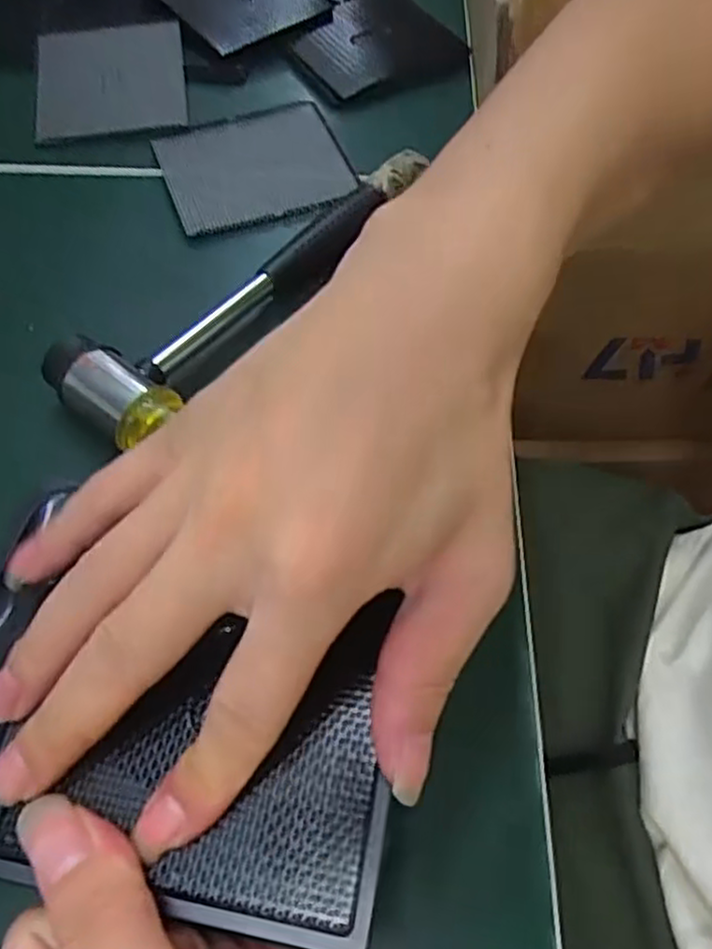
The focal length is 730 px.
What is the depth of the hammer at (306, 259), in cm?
38.6
